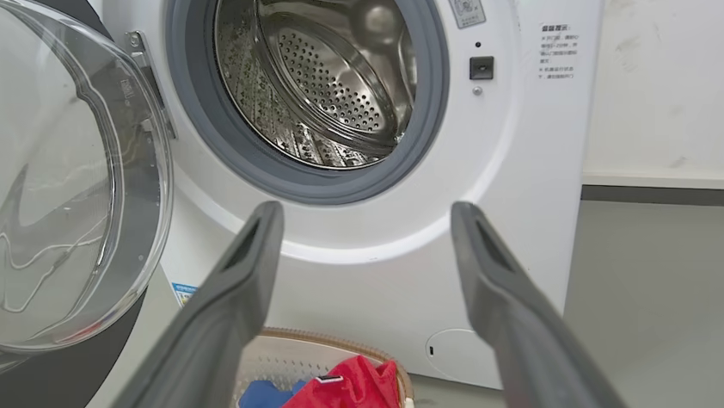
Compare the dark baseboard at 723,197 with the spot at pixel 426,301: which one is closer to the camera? The spot at pixel 426,301.
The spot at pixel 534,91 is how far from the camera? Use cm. The camera is 38.8 cm from the spot at pixel 534,91.
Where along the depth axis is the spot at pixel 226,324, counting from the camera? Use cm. The spot at pixel 226,324 sits about 8.5 cm away.
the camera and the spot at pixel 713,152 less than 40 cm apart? No.
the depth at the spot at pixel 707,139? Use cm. About 91.0 cm.
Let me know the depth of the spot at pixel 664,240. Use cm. The spot at pixel 664,240 sits about 89.3 cm away.
